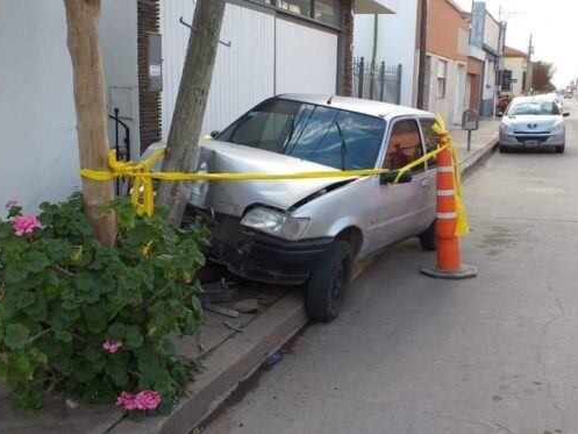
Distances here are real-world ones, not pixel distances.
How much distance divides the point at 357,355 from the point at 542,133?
52.1 ft

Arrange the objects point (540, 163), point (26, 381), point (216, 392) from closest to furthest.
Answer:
point (26, 381) < point (216, 392) < point (540, 163)

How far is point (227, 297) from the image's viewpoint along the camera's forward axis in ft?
18.3

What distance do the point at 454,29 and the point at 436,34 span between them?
11.9 feet

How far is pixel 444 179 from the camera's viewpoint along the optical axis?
684 centimetres

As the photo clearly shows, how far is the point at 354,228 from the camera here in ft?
18.8

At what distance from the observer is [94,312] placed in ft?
11.2

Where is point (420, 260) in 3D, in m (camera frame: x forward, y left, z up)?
(7.74, -1.42, -0.47)

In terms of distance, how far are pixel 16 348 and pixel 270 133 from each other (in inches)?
145

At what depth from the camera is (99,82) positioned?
3.83 metres

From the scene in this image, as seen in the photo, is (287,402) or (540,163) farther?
(540,163)

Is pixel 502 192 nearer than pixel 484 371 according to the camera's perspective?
No

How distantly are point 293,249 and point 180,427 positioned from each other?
64.8 inches

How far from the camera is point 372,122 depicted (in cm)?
647

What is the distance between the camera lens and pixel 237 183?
5.27 m

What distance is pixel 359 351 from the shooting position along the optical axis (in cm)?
504

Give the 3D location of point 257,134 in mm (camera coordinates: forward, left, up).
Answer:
(6568, 281, 747)

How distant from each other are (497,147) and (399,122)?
1625 centimetres

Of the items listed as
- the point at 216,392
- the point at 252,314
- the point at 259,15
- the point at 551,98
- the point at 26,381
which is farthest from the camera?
the point at 551,98

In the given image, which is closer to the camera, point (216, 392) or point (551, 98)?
point (216, 392)

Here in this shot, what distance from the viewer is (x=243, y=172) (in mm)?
5350

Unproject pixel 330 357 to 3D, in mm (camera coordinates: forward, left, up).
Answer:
(4957, -289, -967)

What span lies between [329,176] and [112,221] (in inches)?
79.5
